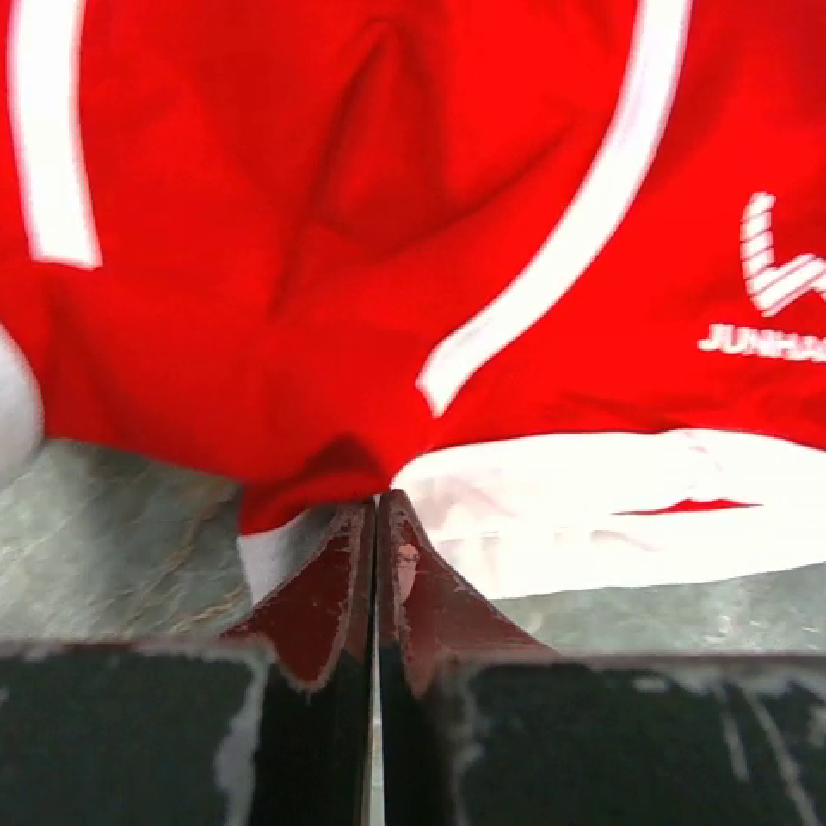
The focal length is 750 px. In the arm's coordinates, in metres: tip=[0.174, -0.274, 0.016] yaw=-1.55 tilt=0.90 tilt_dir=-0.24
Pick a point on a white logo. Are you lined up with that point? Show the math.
White logo: pixel (778, 284)
Spot straight below the gripper: (370, 505)
Error right in the picture ≈ 0.099 m
Error up in the picture ≈ 0.049 m
Picture right, in the arm's axes = (cos(yaw), sin(yaw)) = (cos(-1.55), sin(-1.55)) = (0.021, -1.000)
Picture up, in the arm's axes = (-sin(yaw), cos(yaw)) = (1.000, 0.021)
Move = error right × picture right + error up × picture up = 0.099 × (0.021, -1.000) + 0.049 × (1.000, 0.021) = (0.051, -0.098) m
Goal = tip + move = (0.174, -0.274) + (0.051, -0.098) = (0.225, -0.372) m
Distance to move = √(0.051² + (-0.098)²) = 0.110 m
Lined up (within 0.02 m)? 0.110 ≥ 0.02, so no
